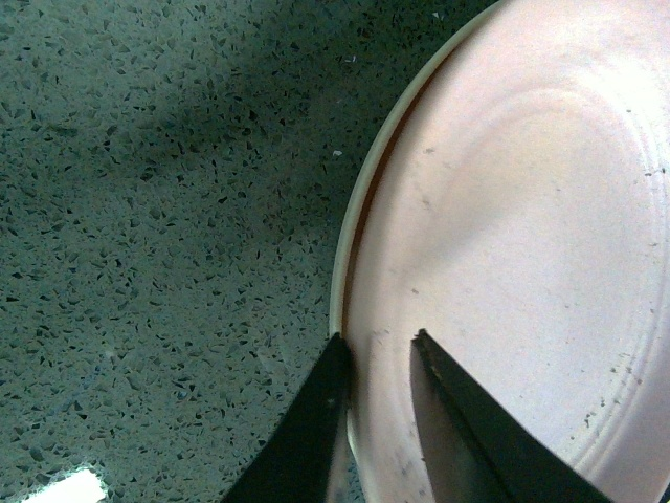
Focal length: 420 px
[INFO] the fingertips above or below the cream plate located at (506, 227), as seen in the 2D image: Below
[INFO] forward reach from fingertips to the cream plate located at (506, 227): 5 centimetres
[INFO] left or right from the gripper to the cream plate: Right
